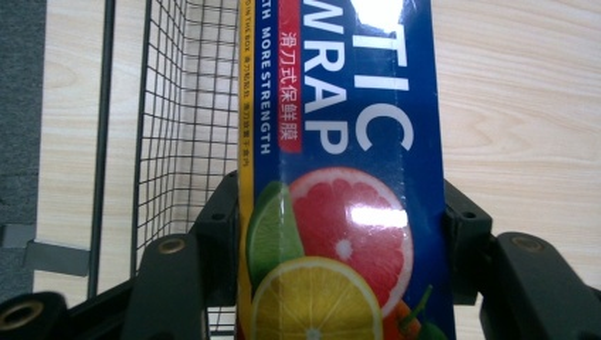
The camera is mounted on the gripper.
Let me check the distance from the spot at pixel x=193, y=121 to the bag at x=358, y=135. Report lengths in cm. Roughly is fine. Bag not visible
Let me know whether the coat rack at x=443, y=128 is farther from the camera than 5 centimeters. No coat rack in view
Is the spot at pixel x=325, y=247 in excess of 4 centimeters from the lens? Yes
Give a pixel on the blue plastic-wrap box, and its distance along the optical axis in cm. x=340, y=176, 8 centimeters
